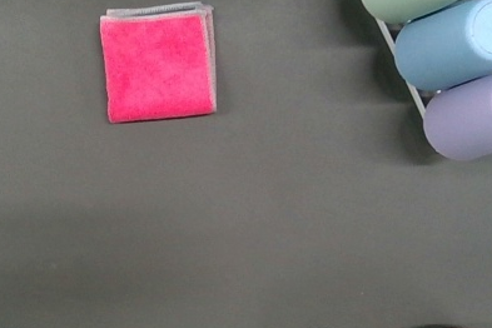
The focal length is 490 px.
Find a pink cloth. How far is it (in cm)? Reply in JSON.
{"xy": [158, 48], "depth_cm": 52.8}
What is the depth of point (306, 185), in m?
0.574
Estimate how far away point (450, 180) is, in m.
0.570
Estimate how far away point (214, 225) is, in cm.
58.5
